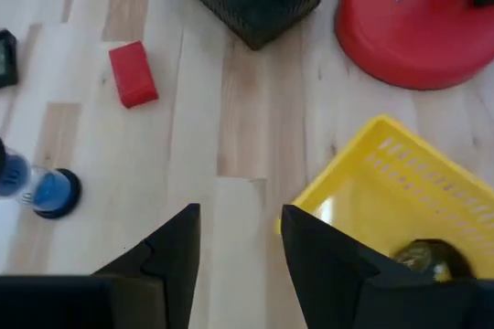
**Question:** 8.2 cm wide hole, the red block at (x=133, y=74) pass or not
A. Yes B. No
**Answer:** A

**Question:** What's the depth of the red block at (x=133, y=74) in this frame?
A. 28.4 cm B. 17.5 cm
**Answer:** A

